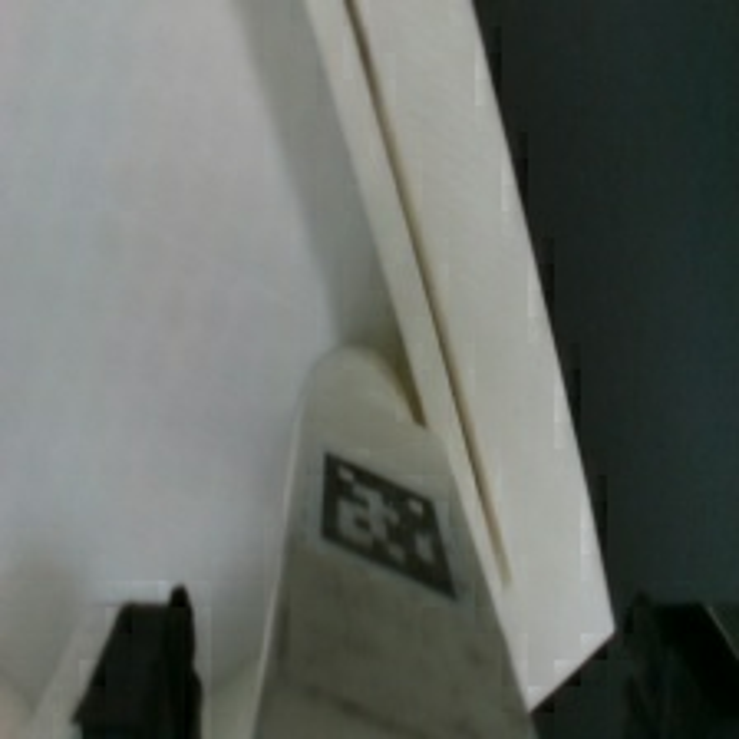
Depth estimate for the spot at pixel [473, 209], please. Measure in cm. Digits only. 10.5
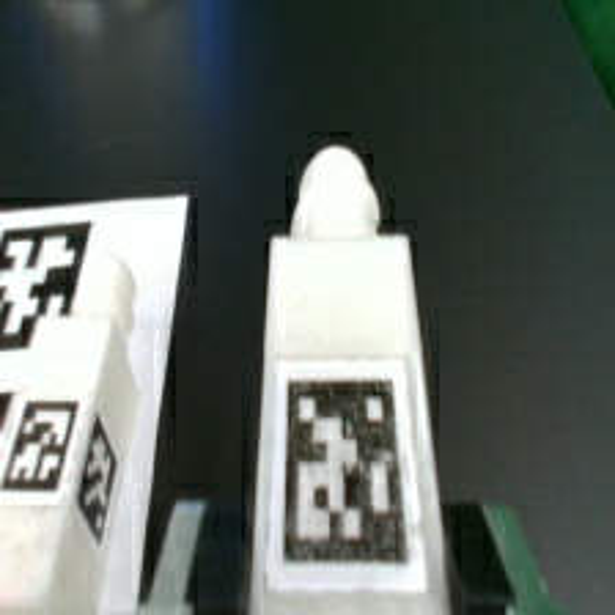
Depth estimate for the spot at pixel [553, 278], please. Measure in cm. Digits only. 20.8
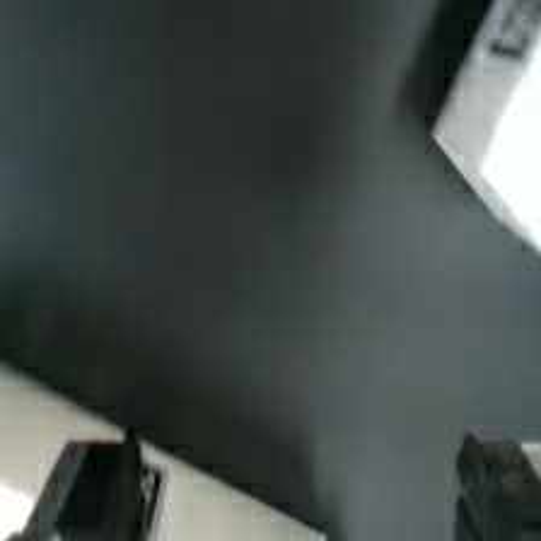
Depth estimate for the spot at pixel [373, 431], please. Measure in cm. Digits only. 16.1
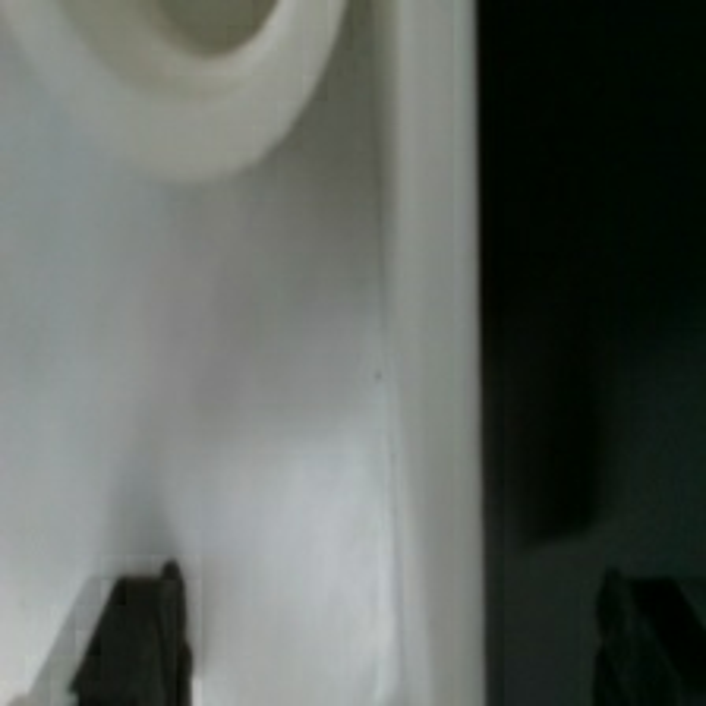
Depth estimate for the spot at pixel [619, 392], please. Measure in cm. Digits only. 10.0
